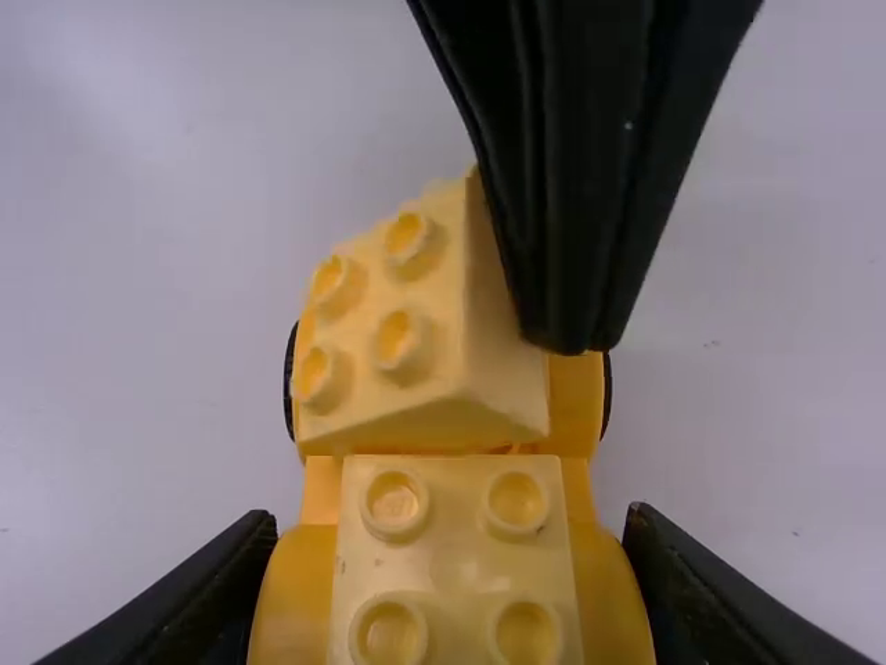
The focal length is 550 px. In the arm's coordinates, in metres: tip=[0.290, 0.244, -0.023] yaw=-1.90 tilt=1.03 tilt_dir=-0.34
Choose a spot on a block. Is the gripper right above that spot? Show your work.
Block: at (395, 334)
Where the gripper would land: (448, 538)
Gap right in the picture ≈ -0.008 m
Gap up in the picture ≈ 0.016 m
Picture right, in the arm's axes = (cos(yaw), sin(yaw)) = (cos(-1.90), sin(-1.90)) = (-0.323, -0.946)
Picture up, in the arm's axes = (-sin(yaw), cos(yaw)) = (0.946, -0.323)
Move = gap right · picture right + gap up · picture up = -0.008 · (-0.323, -0.946) + 0.016 · (0.946, -0.323) = (0.018, 0.002) m
Target = tip + move = (0.290, 0.244) + (0.018, 0.002) = (0.308, 0.246) m
Length of the move = √(0.018² + 0.002²) = 0.018 m
Lined up (within 0.02 m)? 0.018 < 0.02, so yes
